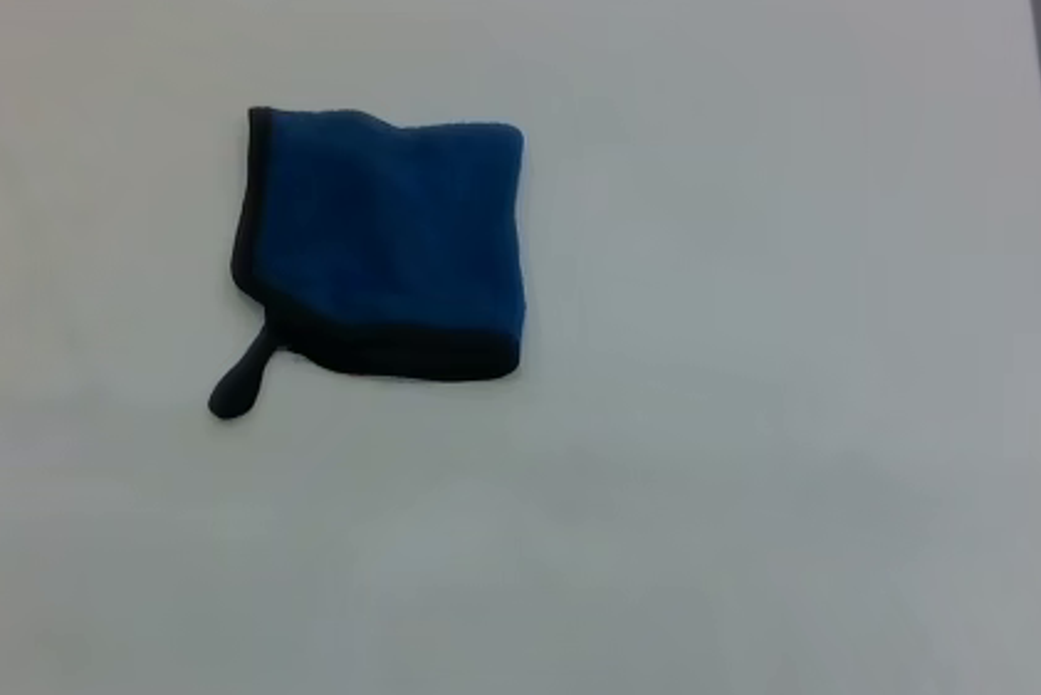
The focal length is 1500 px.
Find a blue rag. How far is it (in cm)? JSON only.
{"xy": [377, 258], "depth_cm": 57.7}
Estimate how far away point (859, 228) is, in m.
0.598
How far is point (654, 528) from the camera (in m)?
0.535
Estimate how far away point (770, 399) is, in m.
0.561
